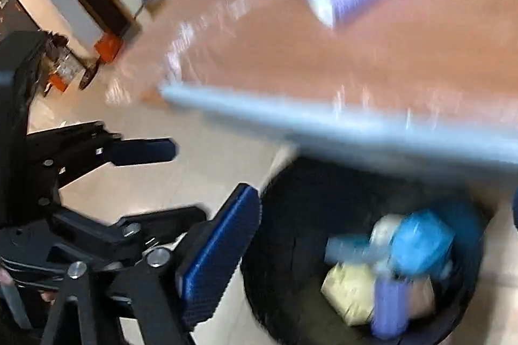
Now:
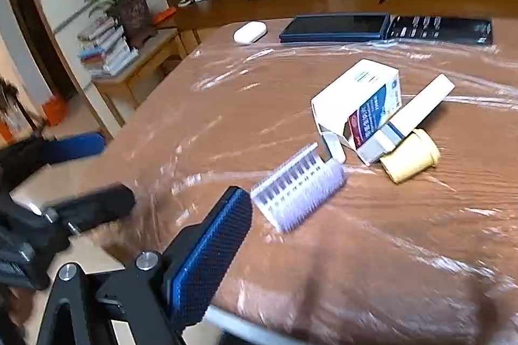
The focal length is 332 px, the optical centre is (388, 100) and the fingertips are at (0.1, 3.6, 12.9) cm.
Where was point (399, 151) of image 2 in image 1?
out of view
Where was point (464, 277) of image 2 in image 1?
out of view
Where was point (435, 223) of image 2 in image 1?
[501, 12]
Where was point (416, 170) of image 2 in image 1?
out of view
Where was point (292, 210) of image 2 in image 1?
out of view
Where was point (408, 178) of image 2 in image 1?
out of view
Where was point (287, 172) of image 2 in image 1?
out of view
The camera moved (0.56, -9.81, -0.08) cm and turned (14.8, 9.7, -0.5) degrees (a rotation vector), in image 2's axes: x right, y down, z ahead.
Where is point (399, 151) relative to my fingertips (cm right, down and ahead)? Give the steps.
Same point in image 1: out of view, so can't triangulate
Estimated depth ≈ 26.7 cm
Right of the camera = (x - centre x) × depth / focal length = (399 - 388) × 26.7 / 332 = 0.9 cm
Down from the camera = (y - centre y) × depth / focal length = (151 - 100) × 26.7 / 332 = 4.1 cm
From the fingertips = (right, down, depth) - fingertips = (0.9, 4.1, 26.7) - (0.1, 3.6, 12.9) = (0.8, 0.5, 13.8) cm
Between the fingers? no
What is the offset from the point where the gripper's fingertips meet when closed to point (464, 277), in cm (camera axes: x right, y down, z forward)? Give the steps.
Same point in image 1: out of view, so can't triangulate
Estimated depth ≈ 20.5 cm
Right of the camera ≈ 5.4 cm
Down from the camera ≈ 12.4 cm
From the fingertips = (right, down, depth) - fingertips = (5.4, 12.4, 20.5) - (0.1, 3.6, 12.9) = (5.3, 8.8, 7.6) cm
Between the fingers? no
